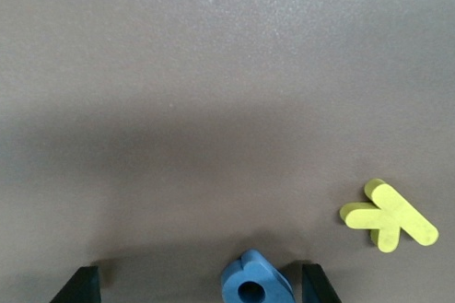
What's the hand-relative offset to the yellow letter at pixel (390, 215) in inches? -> Move the gripper 2.9 inches right, 1.4 inches up and 1.1 inches back.
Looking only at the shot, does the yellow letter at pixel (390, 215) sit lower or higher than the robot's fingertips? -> The yellow letter at pixel (390, 215) is higher in the shot.
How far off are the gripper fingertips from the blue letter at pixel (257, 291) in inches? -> Distance is 1.2 inches.
